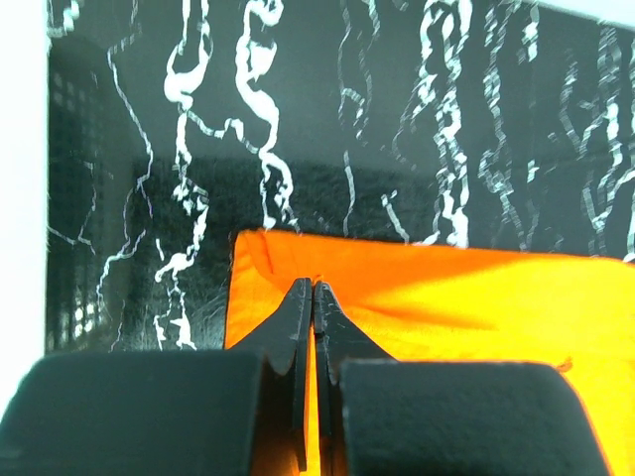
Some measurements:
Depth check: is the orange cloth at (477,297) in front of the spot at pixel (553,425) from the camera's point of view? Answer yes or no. No
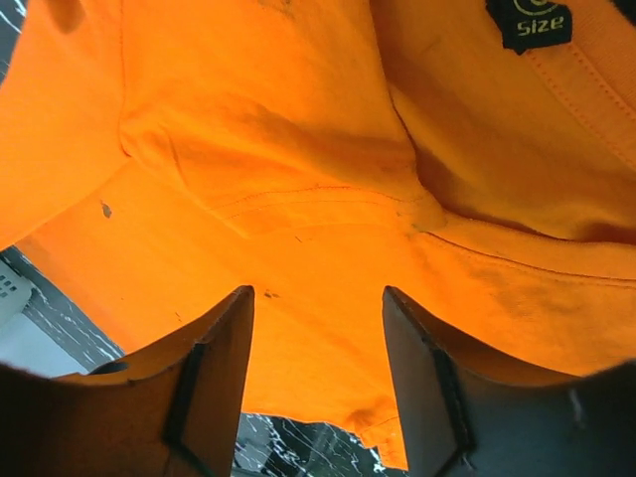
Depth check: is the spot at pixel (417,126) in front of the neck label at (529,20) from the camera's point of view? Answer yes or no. No
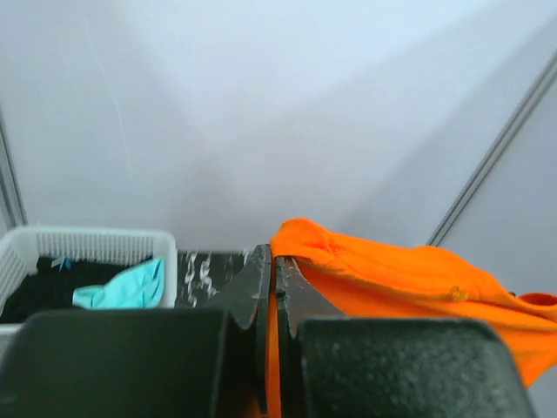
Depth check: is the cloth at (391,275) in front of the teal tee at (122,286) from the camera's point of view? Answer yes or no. Yes
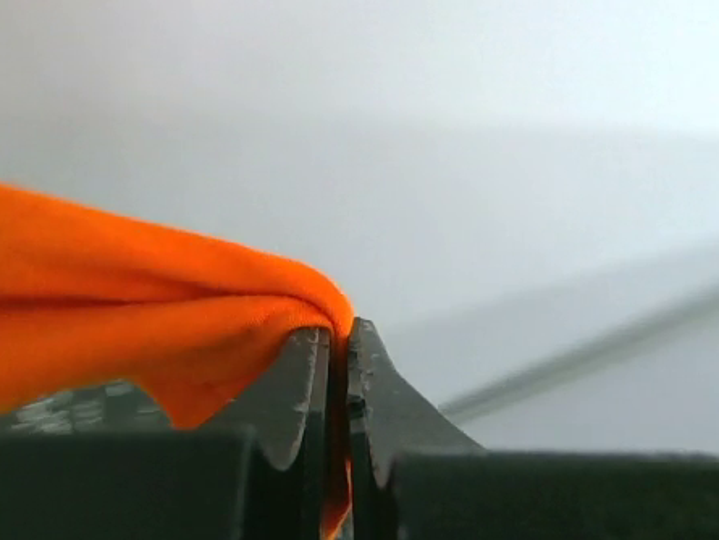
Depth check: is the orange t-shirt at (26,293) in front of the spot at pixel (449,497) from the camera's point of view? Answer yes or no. No
